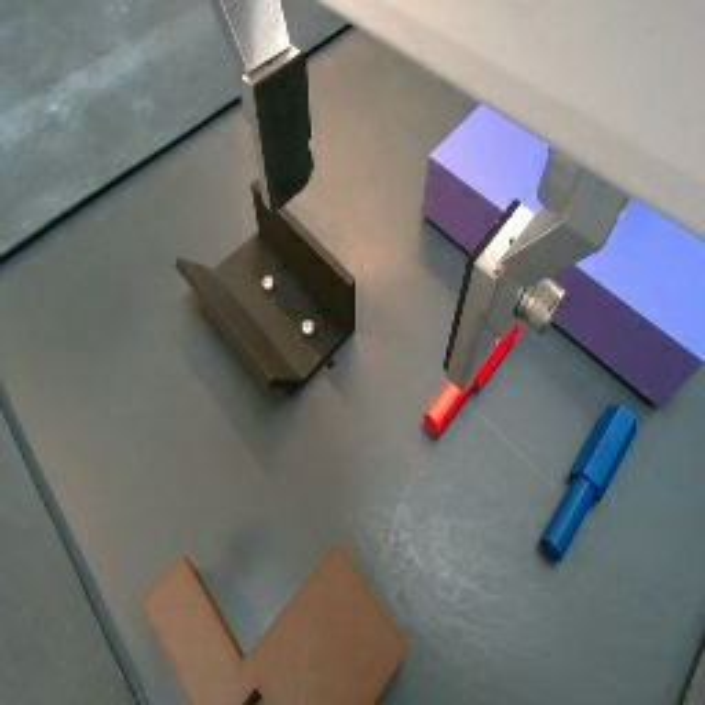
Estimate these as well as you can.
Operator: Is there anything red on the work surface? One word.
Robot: Yes
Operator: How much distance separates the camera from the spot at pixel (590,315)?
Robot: about 32.7 centimetres
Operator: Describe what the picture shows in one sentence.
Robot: A gripper's two fingers hang over a grey surface holding a black angled bracket, a purple block, a small red piece, a blue stepped peg and a brown V-notched piece.
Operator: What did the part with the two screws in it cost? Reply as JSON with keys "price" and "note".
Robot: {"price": null, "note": "can't tell the cost from a photo"}
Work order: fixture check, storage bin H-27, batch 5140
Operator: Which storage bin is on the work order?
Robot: Bin H-27
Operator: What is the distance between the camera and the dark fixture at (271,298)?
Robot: about 36.6 centimetres
